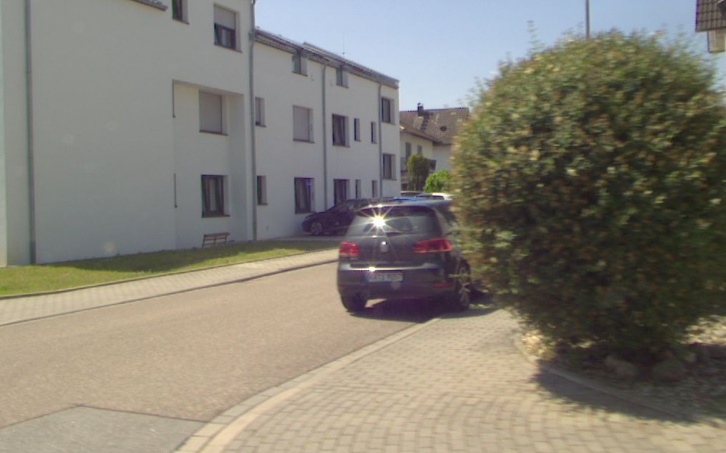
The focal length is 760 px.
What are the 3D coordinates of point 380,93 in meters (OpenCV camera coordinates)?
(0.86, -6.62, 39.14)

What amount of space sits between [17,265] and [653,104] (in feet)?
53.8

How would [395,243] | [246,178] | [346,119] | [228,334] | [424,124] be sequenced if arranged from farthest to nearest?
[424,124]
[346,119]
[246,178]
[395,243]
[228,334]

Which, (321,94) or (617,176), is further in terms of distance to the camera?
(321,94)

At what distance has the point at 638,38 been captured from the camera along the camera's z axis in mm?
5802

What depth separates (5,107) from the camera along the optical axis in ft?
58.9

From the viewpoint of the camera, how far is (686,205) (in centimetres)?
529

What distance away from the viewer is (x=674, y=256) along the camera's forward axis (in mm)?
5299

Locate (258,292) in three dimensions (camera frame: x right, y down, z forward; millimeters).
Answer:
(-1811, 1091, 13177)

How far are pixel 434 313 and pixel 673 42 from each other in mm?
5374

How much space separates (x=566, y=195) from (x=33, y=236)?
16.4 metres

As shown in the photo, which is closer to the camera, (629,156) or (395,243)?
(629,156)

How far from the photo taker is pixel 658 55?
5635 millimetres

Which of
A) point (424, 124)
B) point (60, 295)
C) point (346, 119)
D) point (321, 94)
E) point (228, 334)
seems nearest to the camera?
point (228, 334)

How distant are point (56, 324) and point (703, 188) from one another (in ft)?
26.3

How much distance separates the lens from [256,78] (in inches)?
1112

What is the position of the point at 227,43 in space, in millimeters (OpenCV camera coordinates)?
(-4979, -6436, 27576)

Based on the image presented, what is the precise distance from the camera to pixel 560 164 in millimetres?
5246

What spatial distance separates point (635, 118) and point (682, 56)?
2.44 ft

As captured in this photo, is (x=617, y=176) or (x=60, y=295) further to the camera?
(x=60, y=295)

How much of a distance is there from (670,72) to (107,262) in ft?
51.0

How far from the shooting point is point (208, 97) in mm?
27022

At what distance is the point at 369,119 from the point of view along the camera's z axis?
125 ft
